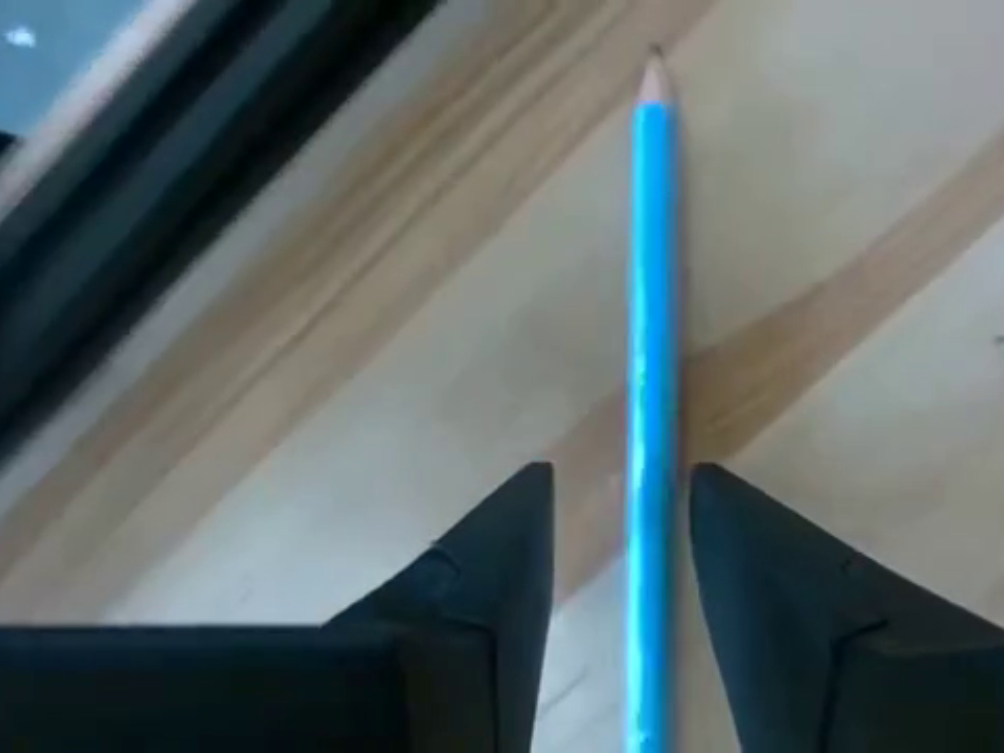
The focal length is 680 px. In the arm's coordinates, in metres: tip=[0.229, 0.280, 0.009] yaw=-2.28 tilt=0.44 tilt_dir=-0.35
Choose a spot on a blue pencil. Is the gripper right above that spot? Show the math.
Blue pencil: pixel (651, 377)
Where the gripper would land: (633, 498)
Gap right in the image ≈ 0.004 m
Gap up in the image ≈ 0.020 m
Image right, in the arm's axes = (cos(yaw), sin(yaw)) = (cos(-2.28), sin(-2.28)) = (-0.651, -0.759)
Image up, in the arm's axes = (-sin(yaw), cos(yaw)) = (0.759, -0.651)
Move = gap right × image right + gap up × image up = 0.004 × (-0.651, -0.759) + 0.020 × (0.759, -0.651) = (0.013, -0.016) m
Goal = tip + move = (0.229, 0.280) + (0.013, -0.016) = (0.242, 0.264) m
Distance to move = √(0.013² + (-0.016)²) = 0.021 m
Lined up (within 0.02 m)? 0.021 ≥ 0.02, so no
